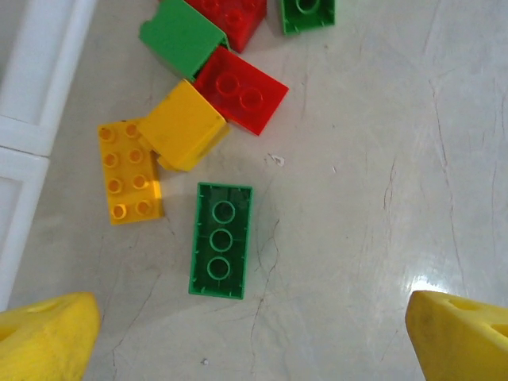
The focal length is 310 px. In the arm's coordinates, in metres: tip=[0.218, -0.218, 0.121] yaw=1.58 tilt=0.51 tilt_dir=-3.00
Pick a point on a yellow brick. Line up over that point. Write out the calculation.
Yellow brick: at (128, 170)
Going straight down, the gripper lands at: (263, 255)
Error right in the picture ≈ -0.082 m
Error up in the picture ≈ 0.054 m
Picture right, in the arm's axes = (cos(yaw), sin(yaw)) = (cos(1.58), sin(1.58)) = (-0.009, 1.000)
Picture up, in the arm's axes = (-sin(yaw), cos(yaw)) = (-1.000, -0.009)
Move = error right × picture right + error up × picture up = -0.082 × (-0.009, 1.000) + 0.054 × (-1.000, -0.009) = (-0.053, -0.082) m
Target = tip + move = (0.218, -0.218) + (-0.053, -0.082) = (0.165, -0.300) m
Length of the move = √((-0.053)² + (-0.082)²) = 0.098 m
Lined up already (within 0.02 m)? 0.098 ≥ 0.02, so no
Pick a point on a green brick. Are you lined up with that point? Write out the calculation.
Green brick: at (221, 240)
Going straight down, the gripper lands at: (263, 255)
Error right in the picture ≈ -0.024 m
Error up in the picture ≈ 0.011 m
Picture right, in the arm's axes = (cos(yaw), sin(yaw)) = (cos(1.58), sin(1.58)) = (-0.009, 1.000)
Picture up, in the arm's axes = (-sin(yaw), cos(yaw)) = (-1.000, -0.009)
Move = error right × picture right + error up × picture up = -0.024 × (-0.009, 1.000) + 0.011 × (-1.000, -0.009) = (-0.011, -0.024) m
Target = tip + move = (0.218, -0.218) + (-0.011, -0.024) = (0.207, -0.242) m
Length of the move = √((-0.011)² + (-0.024)²) = 0.026 m
Lined up (within 0.02 m)? 0.026 ≥ 0.02, so no
